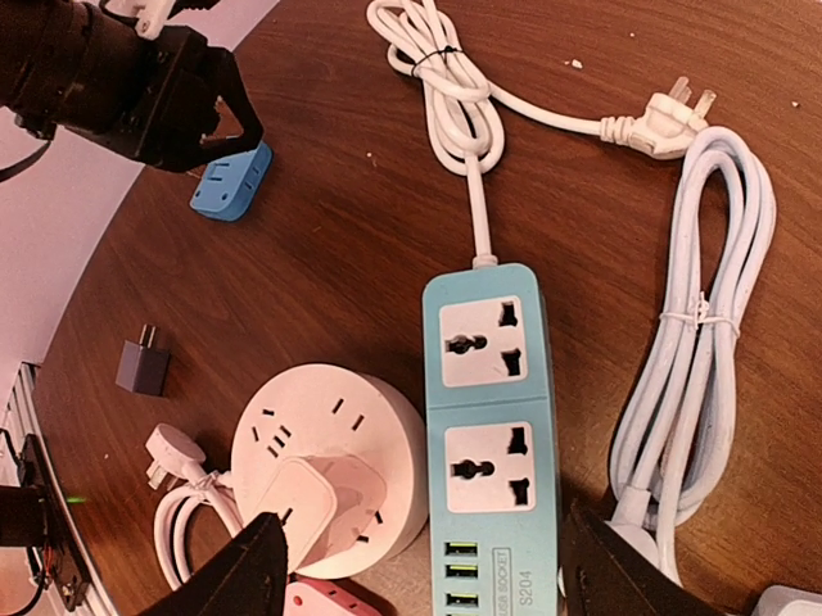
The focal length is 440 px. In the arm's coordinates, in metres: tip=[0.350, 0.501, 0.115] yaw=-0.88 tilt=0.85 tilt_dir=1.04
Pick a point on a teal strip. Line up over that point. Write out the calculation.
Teal strip: at (496, 425)
Going straight down, the gripper lands at: (489, 509)
Error right in the image ≈ 0.004 m
Error up in the image ≈ 0.032 m
Image right, in the arm's axes = (cos(yaw), sin(yaw)) = (cos(-0.88), sin(-0.88)) = (0.637, -0.771)
Image up, in the arm's axes = (-sin(yaw), cos(yaw)) = (0.771, 0.637)
Move = error right × image right + error up × image up = 0.004 × (0.637, -0.771) + 0.032 × (0.771, 0.637) = (0.027, 0.017) m
New position = tip + move = (0.350, 0.501) + (0.027, 0.017) = (0.377, 0.518) m
Distance to move = √(0.027² + 0.017²) = 0.032 m
Lined up to begin with (within 0.02 m)? 0.032 ≥ 0.02, so no
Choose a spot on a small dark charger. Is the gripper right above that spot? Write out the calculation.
Small dark charger: at (141, 366)
Going straight down, the gripper lands at: (489, 509)
Error right in the image ≈ -0.233 m
Error up in the image ≈ 0.074 m
Image right, in the arm's axes = (cos(yaw), sin(yaw)) = (cos(-0.88), sin(-0.88)) = (0.637, -0.771)
Image up, in the arm's axes = (-sin(yaw), cos(yaw)) = (0.771, 0.637)
Move = error right × image right + error up × image up = -0.233 × (0.637, -0.771) + 0.074 × (0.771, 0.637) = (-0.091, 0.227) m
New position = tip + move = (0.350, 0.501) + (-0.091, 0.227) = (0.259, 0.728) m
Distance to move = √((-0.091)² + 0.227²) = 0.245 m
Lined up (within 0.02 m)? 0.245 ≥ 0.02, so no
